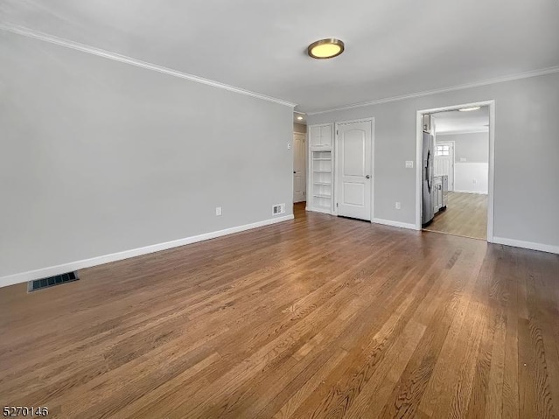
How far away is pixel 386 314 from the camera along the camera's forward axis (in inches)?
85.2

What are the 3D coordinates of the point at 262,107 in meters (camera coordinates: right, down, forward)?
(-0.32, -1.89, 5.07)

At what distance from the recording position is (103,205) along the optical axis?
3.26 m

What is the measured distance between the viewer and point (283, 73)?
12.6 feet

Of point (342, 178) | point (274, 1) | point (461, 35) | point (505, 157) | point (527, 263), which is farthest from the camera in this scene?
point (342, 178)

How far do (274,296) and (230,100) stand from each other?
339 centimetres

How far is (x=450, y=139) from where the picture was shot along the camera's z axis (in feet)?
36.8

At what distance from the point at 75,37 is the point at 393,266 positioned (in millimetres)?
4183

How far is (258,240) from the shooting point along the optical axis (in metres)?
4.36

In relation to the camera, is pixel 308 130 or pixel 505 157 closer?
pixel 505 157

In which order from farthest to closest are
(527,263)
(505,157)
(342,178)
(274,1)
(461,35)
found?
(342,178) → (505,157) → (527,263) → (461,35) → (274,1)

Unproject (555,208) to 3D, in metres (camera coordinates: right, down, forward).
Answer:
(3.68, -0.01, 3.66)

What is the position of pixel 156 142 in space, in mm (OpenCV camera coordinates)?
(-1643, -897, 3659)

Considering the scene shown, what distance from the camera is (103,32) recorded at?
272 centimetres

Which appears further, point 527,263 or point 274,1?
point 527,263

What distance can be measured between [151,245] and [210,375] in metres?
2.61

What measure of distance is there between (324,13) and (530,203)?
150 inches

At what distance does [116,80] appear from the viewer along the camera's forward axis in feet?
10.7

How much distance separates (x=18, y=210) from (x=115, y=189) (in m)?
0.89

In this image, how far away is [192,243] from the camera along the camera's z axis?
4.17 meters

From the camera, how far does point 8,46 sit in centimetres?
262

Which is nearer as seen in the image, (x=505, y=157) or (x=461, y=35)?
(x=461, y=35)

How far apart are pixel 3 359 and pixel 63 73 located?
273 cm
